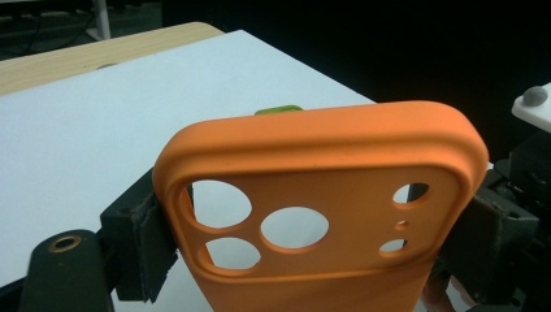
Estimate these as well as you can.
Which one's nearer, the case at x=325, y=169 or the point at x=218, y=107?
The case at x=325, y=169.
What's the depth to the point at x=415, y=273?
8.7 centimetres.
